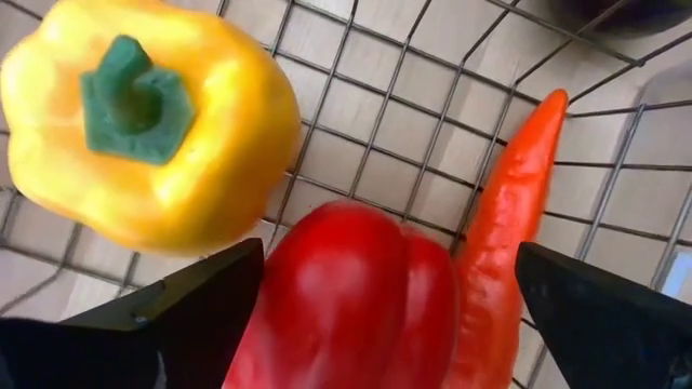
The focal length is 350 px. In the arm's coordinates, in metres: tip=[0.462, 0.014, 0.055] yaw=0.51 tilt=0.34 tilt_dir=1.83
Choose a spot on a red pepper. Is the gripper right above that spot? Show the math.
Red pepper: pixel (362, 292)
Where the gripper would land: (381, 259)
Gap right in the picture ≈ -0.006 m
Gap up in the picture ≈ -0.009 m
Picture right, in the arm's axes = (cos(yaw), sin(yaw)) = (cos(0.51), sin(0.51)) = (0.873, 0.488)
Picture up, in the arm's axes = (-sin(yaw), cos(yaw)) = (-0.488, 0.873)
Move = gap right · picture right + gap up · picture up = -0.006 · (0.873, 0.488) + (-0.009) · (-0.488, 0.873) = (-0.001, -0.011) m
New position = tip + move = (0.462, 0.014) + (-0.001, -0.011) = (0.461, 0.003) m
Length of the move = √((-0.001)² + (-0.011)²) = 0.011 m
Lined up (within 0.02 m)? 0.011 < 0.02, so yes
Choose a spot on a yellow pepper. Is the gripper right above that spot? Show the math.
Yellow pepper: pixel (151, 119)
Where the gripper would land: (381, 259)
Gap right in the picture ≈ -0.061 m
Gap up in the picture ≈ 0.040 m
Picture right, in the arm's axes = (cos(yaw), sin(yaw)) = (cos(0.51), sin(0.51)) = (0.873, 0.488)
Picture up, in the arm's axes = (-sin(yaw), cos(yaw)) = (-0.488, 0.873)
Move = gap right · picture right + gap up · picture up = -0.061 · (0.873, 0.488) + 0.040 · (-0.488, 0.873) = (-0.073, 0.005) m
New position = tip + move = (0.462, 0.014) + (-0.073, 0.005) = (0.389, 0.019) m
Length of the move = √((-0.073)² + 0.005²) = 0.073 m
Lined up (within 0.02 m)? 0.073 ≥ 0.02, so no
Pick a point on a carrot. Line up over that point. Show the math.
Carrot: pixel (508, 226)
Where the gripper would land: (381, 259)
Gap right in the picture ≈ 0.062 m
Gap up in the picture ≈ 0.007 m
Picture right, in the arm's axes = (cos(yaw), sin(yaw)) = (cos(0.51), sin(0.51)) = (0.873, 0.488)
Picture up, in the arm's axes = (-sin(yaw), cos(yaw)) = (-0.488, 0.873)
Move = gap right · picture right + gap up · picture up = 0.062 · (0.873, 0.488) + 0.007 · (-0.488, 0.873) = (0.051, 0.036) m
New position = tip + move = (0.462, 0.014) + (0.051, 0.036) = (0.513, 0.050) m
Length of the move = √(0.051² + 0.036²) = 0.062 m
Lined up before moving (within 0.02 m)? 0.062 ≥ 0.02, so no
